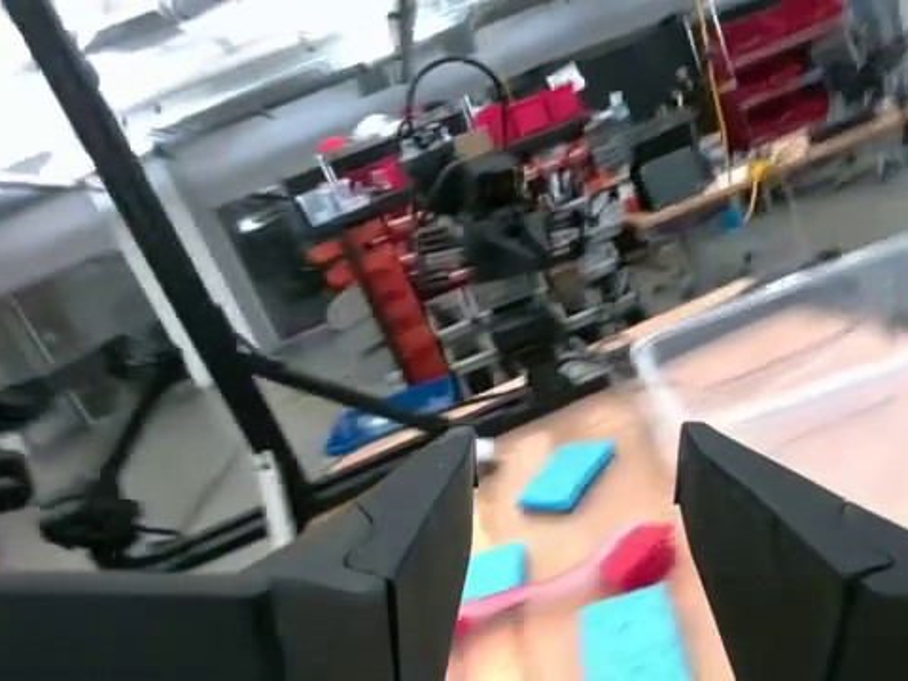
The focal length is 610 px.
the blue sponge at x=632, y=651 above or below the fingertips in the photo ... below
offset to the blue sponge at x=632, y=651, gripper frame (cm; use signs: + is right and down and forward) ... 6.6, 26.3, 19.6
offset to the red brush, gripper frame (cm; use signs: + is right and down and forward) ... 7.4, 25.2, 26.2
